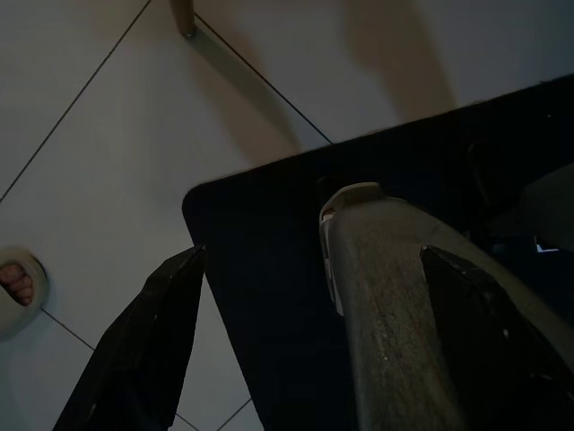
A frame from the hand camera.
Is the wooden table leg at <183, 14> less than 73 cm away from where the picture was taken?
Yes
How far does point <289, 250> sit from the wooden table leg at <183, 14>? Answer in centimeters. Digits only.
39.6
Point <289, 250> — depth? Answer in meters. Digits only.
0.632
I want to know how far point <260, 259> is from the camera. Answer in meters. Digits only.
0.634
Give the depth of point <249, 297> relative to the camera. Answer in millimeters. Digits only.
647
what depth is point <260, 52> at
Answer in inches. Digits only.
22.4
